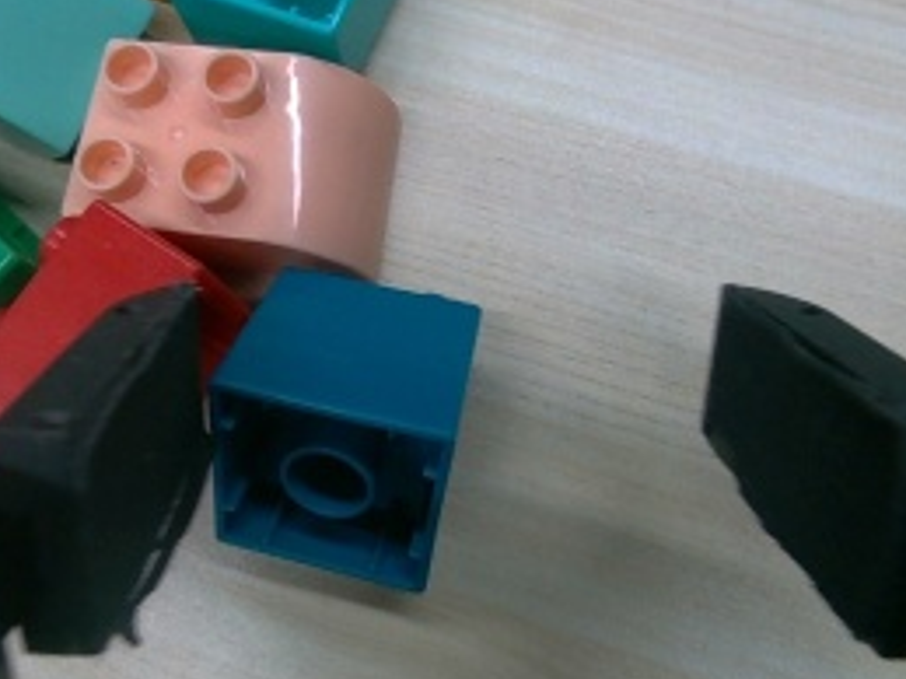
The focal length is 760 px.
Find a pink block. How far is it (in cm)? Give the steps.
Position in the image: (236, 141)
Edges: (81, 144), (388, 195)
Size in pixels = sqrt((388 - 81)**2 + (195 - 144)**2) = 311 px
Physical size ~ 4.8 cm
Depth = focal length * physical size / size in pixels = 760 * 4.8 / 311 = 11.7 cm
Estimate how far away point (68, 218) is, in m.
0.105
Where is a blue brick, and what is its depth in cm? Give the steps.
Position in the image: (341, 383)
Edges: (211, 399), (451, 449)
Size in pixels = sqrt((451 - 211)**2 + (449 - 399)**2) = 245 px
Physical size ~ 2.7 cm
Depth = focal length * physical size / size in pixels = 760 * 2.7 / 245 = 8.4 cm
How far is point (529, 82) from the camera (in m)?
0.137
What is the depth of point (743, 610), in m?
0.112
